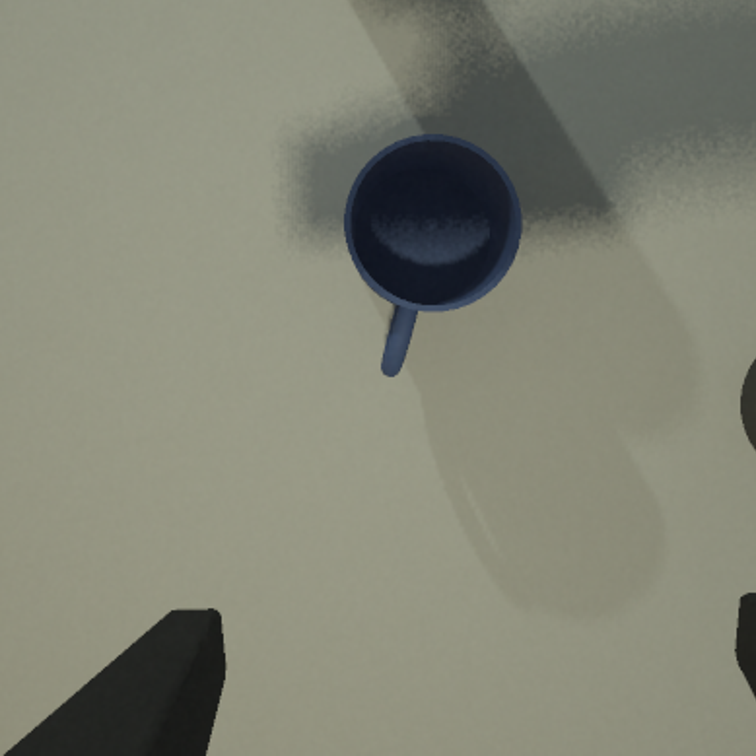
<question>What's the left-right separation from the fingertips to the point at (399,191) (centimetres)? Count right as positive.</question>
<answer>-1.1</answer>
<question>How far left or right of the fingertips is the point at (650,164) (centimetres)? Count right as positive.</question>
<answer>+13.7</answer>
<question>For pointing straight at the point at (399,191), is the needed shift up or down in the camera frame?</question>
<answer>up</answer>
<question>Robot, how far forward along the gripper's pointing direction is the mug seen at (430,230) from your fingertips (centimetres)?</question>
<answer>32.5</answer>
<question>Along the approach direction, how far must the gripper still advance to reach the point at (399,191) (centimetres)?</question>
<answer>33.0</answer>
